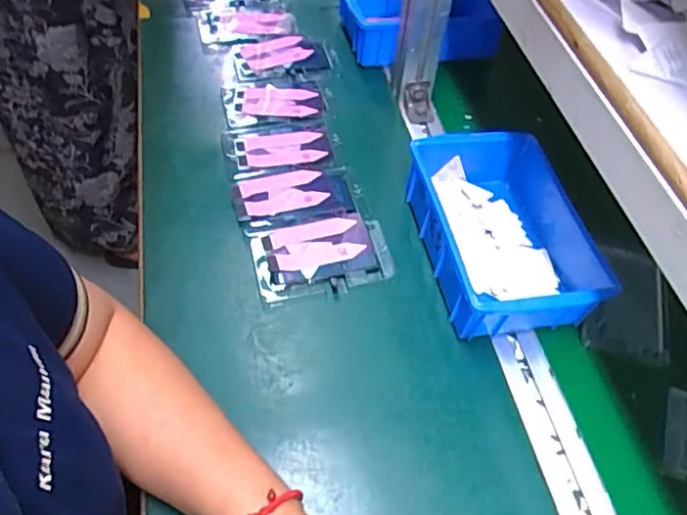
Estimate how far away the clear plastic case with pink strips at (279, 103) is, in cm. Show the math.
Edges: (223, 110), (322, 96)
Real size ≈ 11.8 cm
Size in the image = √((322 − 223)² + (110 − 96)²) = 100 px
Focal length ≈ 590 px
Depth = focal length × real size ÷ size in the image = 590 × 11.8 ÷ 100 = 69.6 cm
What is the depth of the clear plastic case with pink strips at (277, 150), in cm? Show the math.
Edges: (225, 157), (330, 140)
Real size ≈ 11.6 cm
Size in the image = √((330 − 225)² + (157 − 140)²) = 106 px
Depth = focal length × real size ÷ size in the image = 590 × 11.6 ÷ 106 = 64.6 cm
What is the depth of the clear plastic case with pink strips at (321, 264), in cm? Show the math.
Edges: (255, 274), (388, 246)
Real size ≈ 13.0 cm
Size in the image = √((388 − 255)² + (274 − 246)²) = 136 px
Depth = focal length × real size ÷ size in the image = 590 × 13.0 ÷ 136 = 56.4 cm
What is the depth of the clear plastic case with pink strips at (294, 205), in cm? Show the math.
Edges: (234, 208), (348, 185)
Real size ≈ 11.9 cm
Size in the image = √((348 − 234)² + (208 − 185)²) = 116 px
Depth = focal length × real size ÷ size in the image = 590 × 11.9 ÷ 116 = 60.5 cm
